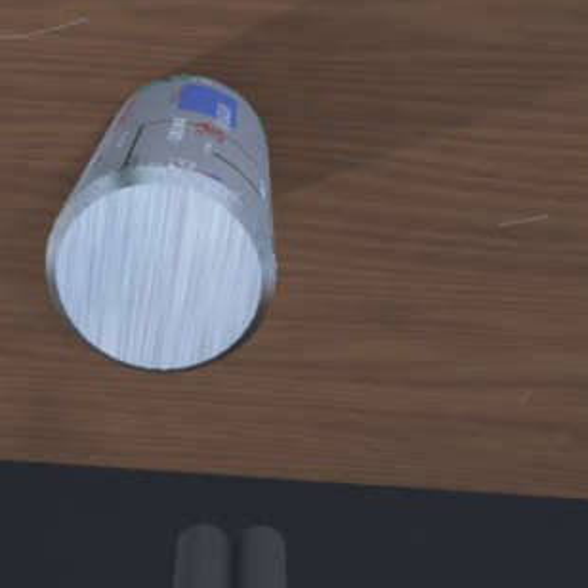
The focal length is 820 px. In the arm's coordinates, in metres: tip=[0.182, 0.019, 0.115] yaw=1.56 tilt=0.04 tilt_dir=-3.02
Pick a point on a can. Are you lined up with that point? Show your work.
Can: at (168, 231)
Where the gripper would land: (240, 242)
Error right in the picture ≈ -0.020 m
Error up in the picture ≈ 0.002 m
Picture right, in the arm's axes = (cos(yaw), sin(yaw)) = (cos(1.56), sin(1.56)) = (0.011, 1.000)
Picture up, in the arm's axes = (-sin(yaw), cos(yaw)) = (-1.000, 0.011)
Move = error right × picture right + error up × picture up = -0.020 × (0.011, 1.000) + 0.002 × (-1.000, 0.011) = (-0.002, -0.020) m
Target = tip + move = (0.182, 0.019) + (-0.002, -0.020) = (0.180, -0.001) m
Length of the move = √((-0.002)² + (-0.020)²) = 0.02010 m
Lined up (within 0.02 m)? 0.02010 ≥ 0.02, so no
